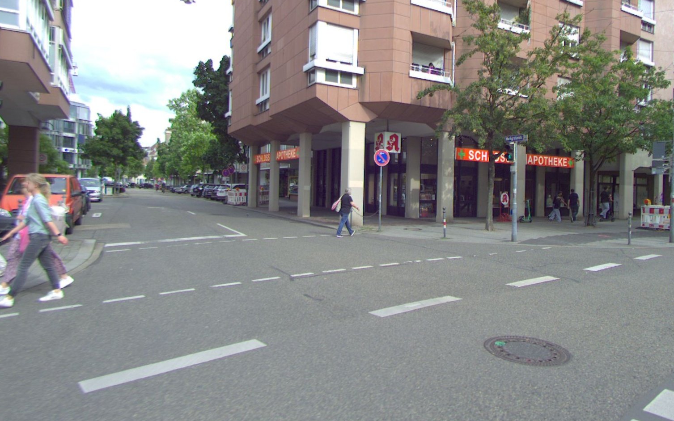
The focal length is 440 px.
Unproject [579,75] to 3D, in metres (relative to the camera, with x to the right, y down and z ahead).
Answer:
(11.42, -6.09, 19.93)

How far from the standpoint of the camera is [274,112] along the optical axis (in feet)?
72.1

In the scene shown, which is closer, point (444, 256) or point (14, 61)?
point (444, 256)

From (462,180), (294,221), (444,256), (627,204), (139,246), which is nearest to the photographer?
(444,256)

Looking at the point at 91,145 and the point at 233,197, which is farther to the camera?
the point at 91,145

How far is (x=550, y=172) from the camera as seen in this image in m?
27.8

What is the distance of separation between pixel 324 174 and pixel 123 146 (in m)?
33.0

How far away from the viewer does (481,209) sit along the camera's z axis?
25061 millimetres

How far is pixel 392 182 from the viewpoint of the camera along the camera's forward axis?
25247 mm

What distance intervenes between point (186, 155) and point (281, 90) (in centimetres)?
3802

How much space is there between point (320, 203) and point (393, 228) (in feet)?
57.1

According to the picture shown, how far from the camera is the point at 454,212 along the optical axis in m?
24.5

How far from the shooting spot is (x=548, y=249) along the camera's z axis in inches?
481

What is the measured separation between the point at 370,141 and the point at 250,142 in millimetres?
9346

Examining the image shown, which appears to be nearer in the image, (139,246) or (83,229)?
(139,246)

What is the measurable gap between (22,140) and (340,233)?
830 inches

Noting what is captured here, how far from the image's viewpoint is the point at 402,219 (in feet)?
71.1

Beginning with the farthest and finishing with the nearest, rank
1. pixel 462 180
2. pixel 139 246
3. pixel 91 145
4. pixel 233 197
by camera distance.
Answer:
pixel 91 145
pixel 233 197
pixel 462 180
pixel 139 246

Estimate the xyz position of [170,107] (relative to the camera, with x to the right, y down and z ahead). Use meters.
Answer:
(-21.47, -12.86, 58.01)

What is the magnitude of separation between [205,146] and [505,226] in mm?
45016

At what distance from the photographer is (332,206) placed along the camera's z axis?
48.0 ft

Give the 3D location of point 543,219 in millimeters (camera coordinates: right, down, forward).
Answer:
(11027, 487, 23122)

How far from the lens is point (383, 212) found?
2519 cm
